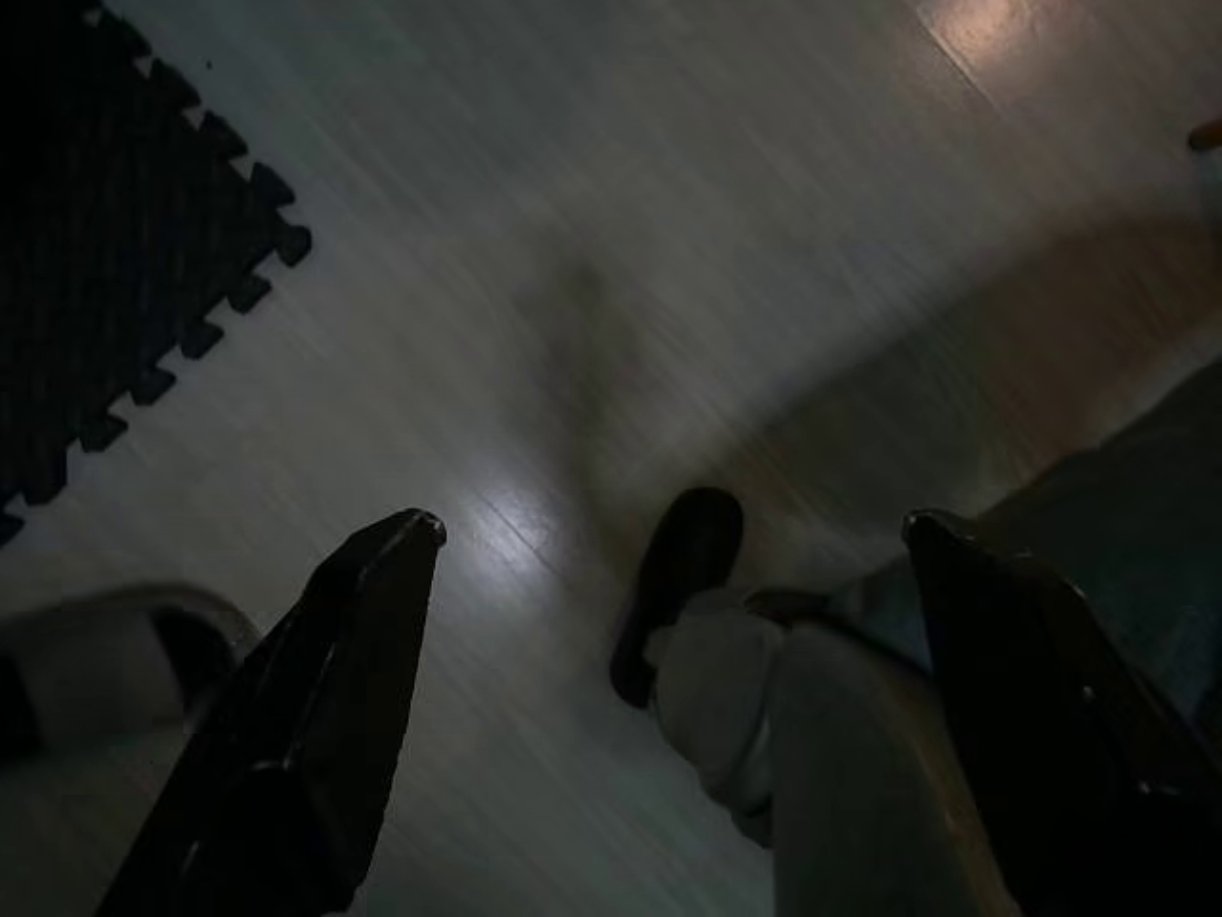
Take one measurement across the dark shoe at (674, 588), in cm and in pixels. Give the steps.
True size ~ 17.3 cm
Opposite edges: (621, 695), (722, 492)
Size in the image = sqrt((722 - 621)**2 + (695 - 492)**2) = 227 px
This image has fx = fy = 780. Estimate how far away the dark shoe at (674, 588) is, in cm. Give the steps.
Distance = focal length * true size / size in the image = 780 * 17.3 / 227 = 59.4 cm
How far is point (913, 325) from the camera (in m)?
0.623
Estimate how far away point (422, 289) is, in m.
0.600
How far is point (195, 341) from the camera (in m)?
0.585
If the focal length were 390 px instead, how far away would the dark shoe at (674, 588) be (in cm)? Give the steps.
Distance = focal length * true size / size in the image = 390 * 17.3 / 227 = 29.7 cm
